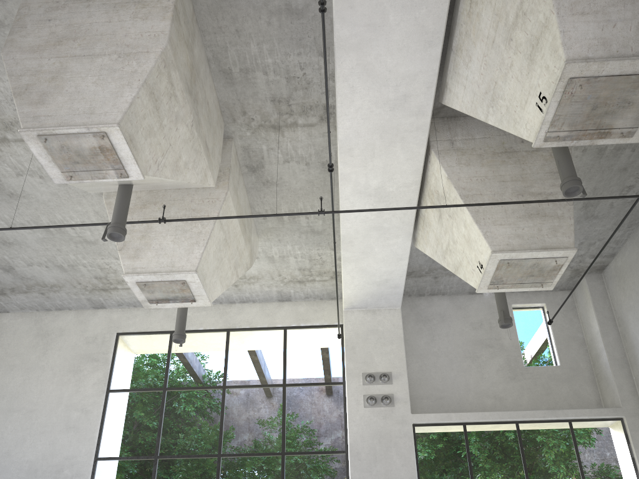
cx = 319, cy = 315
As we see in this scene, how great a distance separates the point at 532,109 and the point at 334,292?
8564 mm

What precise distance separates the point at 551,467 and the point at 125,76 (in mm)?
30126

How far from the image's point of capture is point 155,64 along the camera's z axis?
604 cm

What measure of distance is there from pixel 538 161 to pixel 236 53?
193 inches

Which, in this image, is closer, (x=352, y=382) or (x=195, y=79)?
(x=195, y=79)

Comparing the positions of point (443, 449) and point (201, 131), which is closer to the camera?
point (201, 131)

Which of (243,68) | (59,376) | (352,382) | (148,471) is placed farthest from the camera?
(148,471)

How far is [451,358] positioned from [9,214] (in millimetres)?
10382

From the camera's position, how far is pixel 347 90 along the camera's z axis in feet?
25.4

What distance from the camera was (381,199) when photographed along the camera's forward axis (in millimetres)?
9821

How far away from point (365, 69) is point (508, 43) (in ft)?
6.68

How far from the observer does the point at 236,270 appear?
10086mm

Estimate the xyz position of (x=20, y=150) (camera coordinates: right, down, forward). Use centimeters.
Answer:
(-528, -291, 967)

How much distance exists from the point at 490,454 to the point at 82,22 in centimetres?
2866

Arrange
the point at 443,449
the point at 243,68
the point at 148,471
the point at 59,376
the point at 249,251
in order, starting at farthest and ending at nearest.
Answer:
the point at 443,449
the point at 148,471
the point at 59,376
the point at 249,251
the point at 243,68

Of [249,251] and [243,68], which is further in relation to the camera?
[249,251]

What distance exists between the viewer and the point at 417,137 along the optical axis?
854 cm

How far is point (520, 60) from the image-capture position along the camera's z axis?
596 cm

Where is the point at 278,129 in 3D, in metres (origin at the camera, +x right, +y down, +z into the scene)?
(-0.70, -3.17, 9.33)

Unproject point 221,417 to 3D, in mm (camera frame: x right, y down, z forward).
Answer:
(-2341, 2443, 13141)

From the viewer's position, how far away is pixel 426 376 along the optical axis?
1336 cm

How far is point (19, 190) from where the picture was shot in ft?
34.7

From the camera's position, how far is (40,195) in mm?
10724
